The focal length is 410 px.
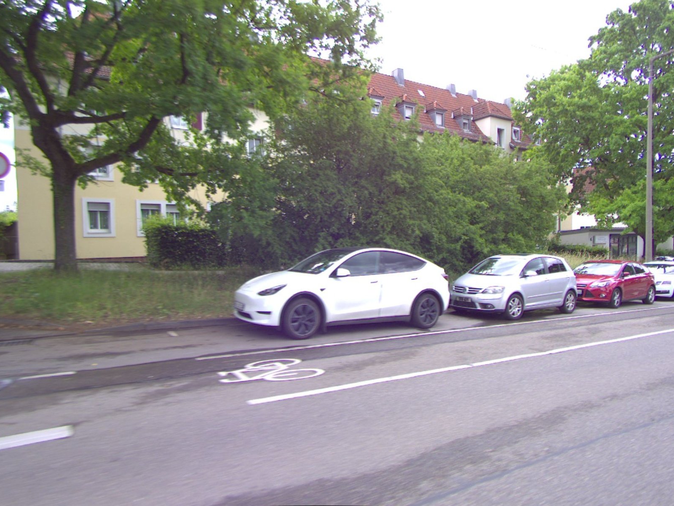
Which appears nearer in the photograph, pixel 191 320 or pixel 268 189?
pixel 191 320

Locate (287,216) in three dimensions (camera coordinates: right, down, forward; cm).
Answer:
(-154, -109, 1291)

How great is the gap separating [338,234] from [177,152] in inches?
213

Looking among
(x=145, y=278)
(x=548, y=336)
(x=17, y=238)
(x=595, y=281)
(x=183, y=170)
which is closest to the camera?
(x=548, y=336)

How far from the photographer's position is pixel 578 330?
8713mm

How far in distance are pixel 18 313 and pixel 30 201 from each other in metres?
15.1

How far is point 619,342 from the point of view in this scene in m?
7.53

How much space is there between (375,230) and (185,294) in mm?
6058

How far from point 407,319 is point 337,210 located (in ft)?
14.3

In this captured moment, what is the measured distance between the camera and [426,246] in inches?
559

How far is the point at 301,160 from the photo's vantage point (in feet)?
39.6

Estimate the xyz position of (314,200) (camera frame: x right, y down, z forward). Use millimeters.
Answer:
(-662, -1438, 11791)

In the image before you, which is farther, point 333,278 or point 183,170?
point 183,170

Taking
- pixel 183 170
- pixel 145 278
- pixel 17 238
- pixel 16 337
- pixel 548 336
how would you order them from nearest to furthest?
1. pixel 16 337
2. pixel 548 336
3. pixel 145 278
4. pixel 183 170
5. pixel 17 238

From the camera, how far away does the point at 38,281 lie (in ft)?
32.9

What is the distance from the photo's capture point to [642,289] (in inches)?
576

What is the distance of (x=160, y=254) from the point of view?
17.6 metres

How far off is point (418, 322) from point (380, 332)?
108 cm

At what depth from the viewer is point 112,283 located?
10.7m

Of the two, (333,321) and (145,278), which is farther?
(145,278)

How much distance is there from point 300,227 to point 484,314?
5.81 meters

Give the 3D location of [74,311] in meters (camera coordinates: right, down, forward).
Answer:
(-5.05, 1.09, 7.82)

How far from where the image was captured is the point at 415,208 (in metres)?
13.6
